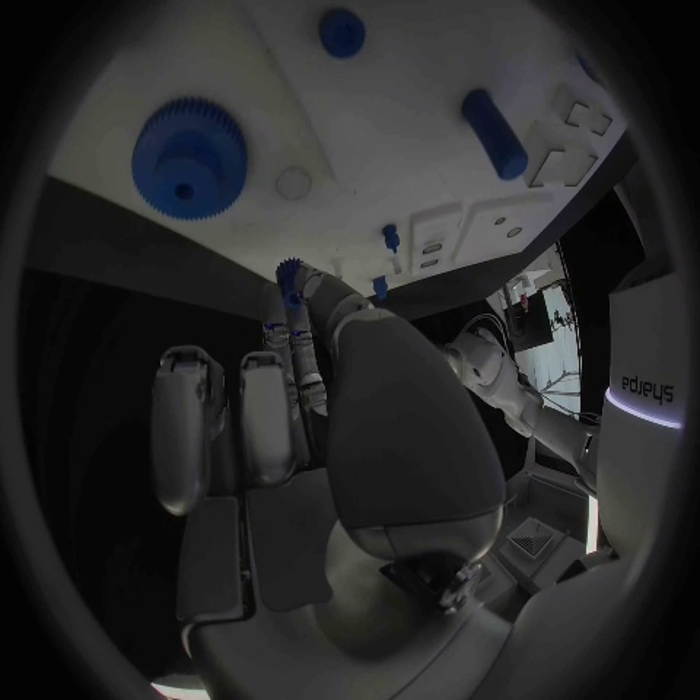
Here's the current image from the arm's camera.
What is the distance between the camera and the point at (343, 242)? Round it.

About 18 cm

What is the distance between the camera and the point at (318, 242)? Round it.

About 17 cm

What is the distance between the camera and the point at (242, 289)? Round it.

About 21 cm

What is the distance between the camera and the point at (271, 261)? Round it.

About 18 cm

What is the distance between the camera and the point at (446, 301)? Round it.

About 51 cm

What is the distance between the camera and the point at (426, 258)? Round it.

About 23 cm

